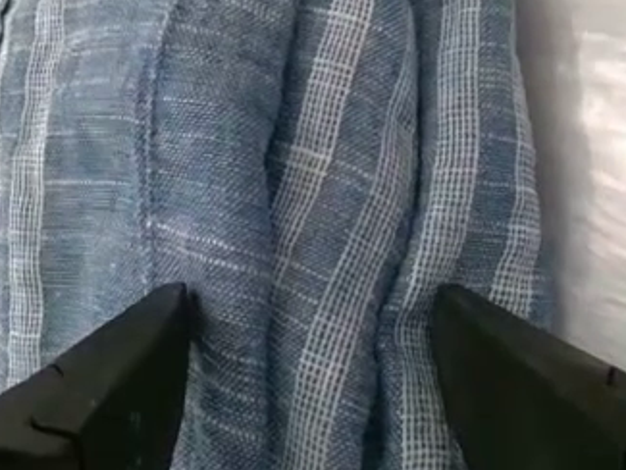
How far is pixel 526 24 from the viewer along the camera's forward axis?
5.51 inches

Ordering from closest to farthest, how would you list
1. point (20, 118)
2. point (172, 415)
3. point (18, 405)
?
point (18, 405), point (172, 415), point (20, 118)

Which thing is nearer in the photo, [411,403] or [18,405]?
[18,405]

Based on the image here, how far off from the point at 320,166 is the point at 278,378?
3.7 cm

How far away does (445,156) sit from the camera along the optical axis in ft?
0.378

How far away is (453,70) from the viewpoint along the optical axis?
0.391ft

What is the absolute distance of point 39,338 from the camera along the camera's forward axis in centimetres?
12.6

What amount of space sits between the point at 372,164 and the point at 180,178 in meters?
0.034

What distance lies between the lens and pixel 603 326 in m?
0.121

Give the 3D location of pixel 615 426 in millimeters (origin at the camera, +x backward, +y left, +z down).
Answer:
(-65, -30, 19)

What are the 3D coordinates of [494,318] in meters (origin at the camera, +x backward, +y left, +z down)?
(-0.092, -0.026, 0.012)

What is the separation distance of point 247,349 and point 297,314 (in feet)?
0.035

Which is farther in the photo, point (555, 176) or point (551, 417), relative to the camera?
point (555, 176)

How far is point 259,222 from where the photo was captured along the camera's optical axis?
10.6 cm

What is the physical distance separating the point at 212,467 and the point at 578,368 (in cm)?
5.9

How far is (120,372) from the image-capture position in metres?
0.069

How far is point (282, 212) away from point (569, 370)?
0.171ft

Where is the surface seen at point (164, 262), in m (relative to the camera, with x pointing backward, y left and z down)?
(-0.105, 0.026, 0.005)

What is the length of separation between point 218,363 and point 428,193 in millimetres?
48

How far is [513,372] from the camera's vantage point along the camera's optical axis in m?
0.081

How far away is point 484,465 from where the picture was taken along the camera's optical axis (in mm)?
91

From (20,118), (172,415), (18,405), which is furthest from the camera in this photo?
(20,118)

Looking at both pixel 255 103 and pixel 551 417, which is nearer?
pixel 551 417
